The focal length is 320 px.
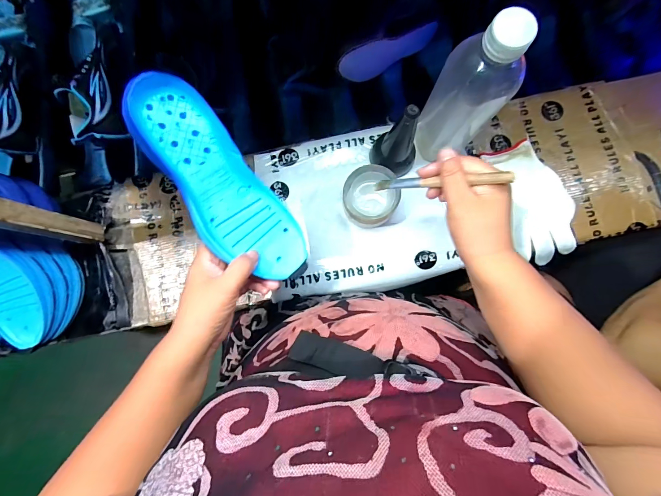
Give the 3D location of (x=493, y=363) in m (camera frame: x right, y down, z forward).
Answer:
(0.166, 0.118, 0.328)

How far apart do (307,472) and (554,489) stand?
126 millimetres

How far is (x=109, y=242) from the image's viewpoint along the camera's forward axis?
0.500 meters

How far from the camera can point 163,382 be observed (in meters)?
0.306

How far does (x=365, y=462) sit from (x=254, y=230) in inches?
9.89

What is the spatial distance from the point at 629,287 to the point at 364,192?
20.26 inches

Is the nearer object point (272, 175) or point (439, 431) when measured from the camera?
point (439, 431)

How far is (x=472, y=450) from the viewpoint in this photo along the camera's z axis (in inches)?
7.09

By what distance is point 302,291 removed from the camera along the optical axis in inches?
19.63

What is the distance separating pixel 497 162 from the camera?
49.3 cm

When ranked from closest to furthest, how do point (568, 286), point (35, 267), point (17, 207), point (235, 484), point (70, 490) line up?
point (235, 484) < point (70, 490) < point (17, 207) < point (35, 267) < point (568, 286)

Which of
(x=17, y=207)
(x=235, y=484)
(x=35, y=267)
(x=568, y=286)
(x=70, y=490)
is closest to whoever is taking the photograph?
(x=235, y=484)

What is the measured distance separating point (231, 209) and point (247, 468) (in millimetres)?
242

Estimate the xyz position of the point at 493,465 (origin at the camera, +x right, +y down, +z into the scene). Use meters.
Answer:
(0.088, 0.118, 0.173)

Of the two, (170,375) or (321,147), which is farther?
(321,147)

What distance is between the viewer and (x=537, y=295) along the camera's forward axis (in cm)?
29.2

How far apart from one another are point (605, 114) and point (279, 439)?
66.1 centimetres

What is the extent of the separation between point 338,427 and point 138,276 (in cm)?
45.2

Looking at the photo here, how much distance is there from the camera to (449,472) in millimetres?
171

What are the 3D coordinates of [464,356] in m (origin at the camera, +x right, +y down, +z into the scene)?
(0.130, 0.106, 0.311)

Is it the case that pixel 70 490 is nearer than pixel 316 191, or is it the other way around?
pixel 70 490

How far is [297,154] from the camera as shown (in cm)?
52.3

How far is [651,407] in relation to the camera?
261 millimetres
